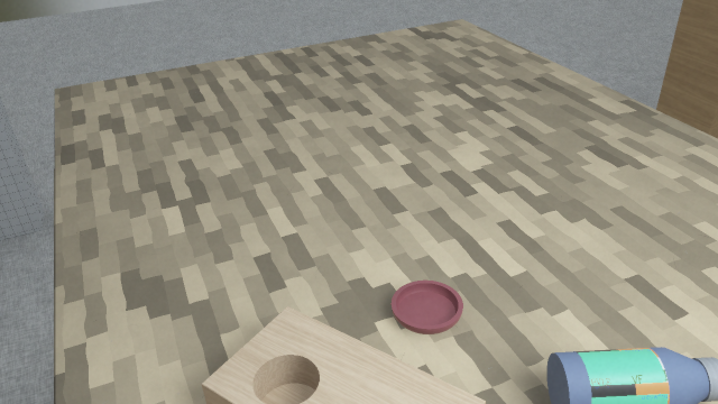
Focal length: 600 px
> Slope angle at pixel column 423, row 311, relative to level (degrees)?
0°.
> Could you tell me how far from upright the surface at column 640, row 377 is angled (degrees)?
59°.
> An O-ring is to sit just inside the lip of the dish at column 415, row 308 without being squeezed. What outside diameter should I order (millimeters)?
54 millimetres.
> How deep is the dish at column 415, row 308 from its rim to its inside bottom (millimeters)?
8 millimetres.
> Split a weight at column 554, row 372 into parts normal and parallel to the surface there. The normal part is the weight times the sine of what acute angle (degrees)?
0°.
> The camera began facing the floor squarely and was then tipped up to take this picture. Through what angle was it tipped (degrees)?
57°.
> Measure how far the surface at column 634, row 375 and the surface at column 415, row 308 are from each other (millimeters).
187 millimetres.
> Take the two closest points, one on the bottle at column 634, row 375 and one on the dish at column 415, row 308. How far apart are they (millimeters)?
85 millimetres.
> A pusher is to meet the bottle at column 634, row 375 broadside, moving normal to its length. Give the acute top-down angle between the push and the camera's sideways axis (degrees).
89°.
